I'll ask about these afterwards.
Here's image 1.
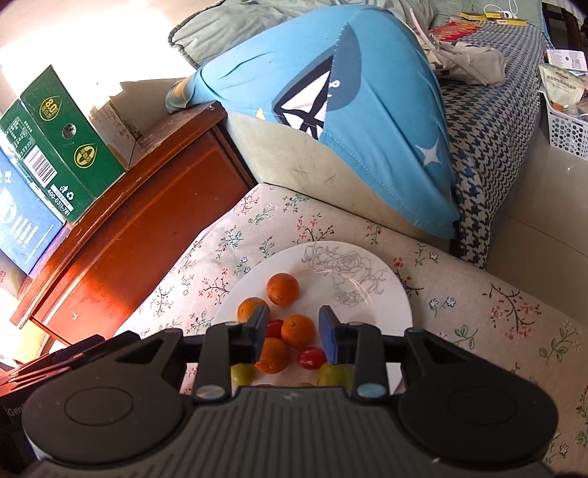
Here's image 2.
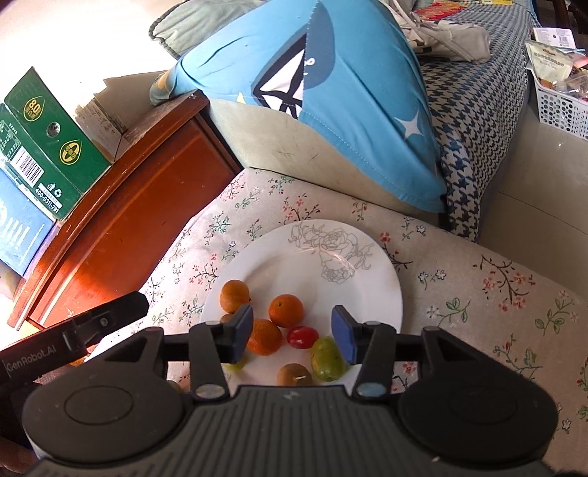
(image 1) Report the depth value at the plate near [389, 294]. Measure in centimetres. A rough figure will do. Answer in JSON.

{"result_cm": 22}

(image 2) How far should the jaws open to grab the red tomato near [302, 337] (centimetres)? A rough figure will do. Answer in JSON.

{"result_cm": 3}

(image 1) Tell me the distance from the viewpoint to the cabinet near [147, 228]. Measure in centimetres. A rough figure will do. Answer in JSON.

{"result_cm": 37}

